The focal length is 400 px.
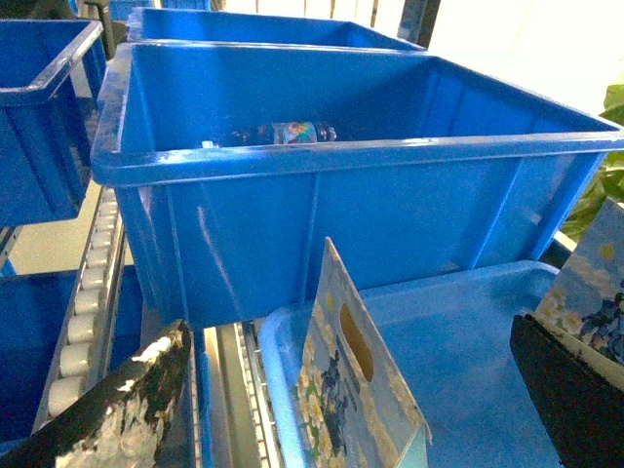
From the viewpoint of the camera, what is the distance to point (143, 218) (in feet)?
0.830

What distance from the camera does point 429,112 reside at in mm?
651

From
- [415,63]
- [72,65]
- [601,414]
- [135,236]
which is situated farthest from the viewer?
[415,63]

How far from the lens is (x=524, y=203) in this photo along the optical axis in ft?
1.296

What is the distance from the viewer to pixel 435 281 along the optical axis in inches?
15.96

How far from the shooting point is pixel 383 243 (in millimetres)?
352

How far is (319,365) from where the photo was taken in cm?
26.4

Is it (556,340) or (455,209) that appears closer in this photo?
(556,340)

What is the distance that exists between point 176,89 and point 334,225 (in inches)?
13.12

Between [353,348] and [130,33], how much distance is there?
57.7 centimetres

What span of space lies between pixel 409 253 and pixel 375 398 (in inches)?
8.23

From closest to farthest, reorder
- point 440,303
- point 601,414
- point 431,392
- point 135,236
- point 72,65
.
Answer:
point 601,414, point 135,236, point 431,392, point 440,303, point 72,65

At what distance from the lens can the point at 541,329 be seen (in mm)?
91

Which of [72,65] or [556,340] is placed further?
[72,65]

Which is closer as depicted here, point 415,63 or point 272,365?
point 272,365

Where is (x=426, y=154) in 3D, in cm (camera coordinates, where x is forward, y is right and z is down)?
(29.6, 7.9, -6.8)

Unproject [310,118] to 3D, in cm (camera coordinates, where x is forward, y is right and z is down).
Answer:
(61.5, -1.6, -19.6)

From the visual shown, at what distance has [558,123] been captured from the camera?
43.5cm

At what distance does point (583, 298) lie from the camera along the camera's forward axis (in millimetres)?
322

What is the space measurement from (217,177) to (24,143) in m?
0.321

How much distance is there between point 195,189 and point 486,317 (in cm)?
31.5

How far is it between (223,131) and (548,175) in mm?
421

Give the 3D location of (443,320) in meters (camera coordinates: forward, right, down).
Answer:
(0.400, 0.124, 0.077)
